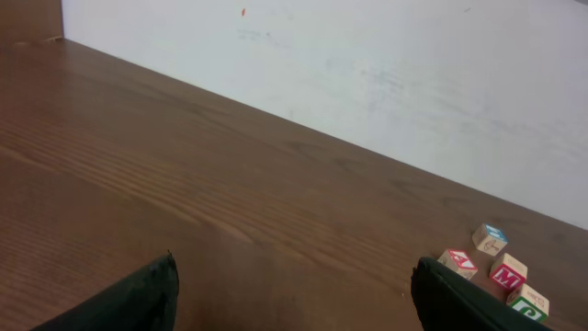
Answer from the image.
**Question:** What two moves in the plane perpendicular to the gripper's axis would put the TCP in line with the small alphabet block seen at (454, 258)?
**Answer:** right: 19.0 centimetres, down: 18.5 centimetres

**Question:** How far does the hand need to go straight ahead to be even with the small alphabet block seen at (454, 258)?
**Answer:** 20.1 centimetres

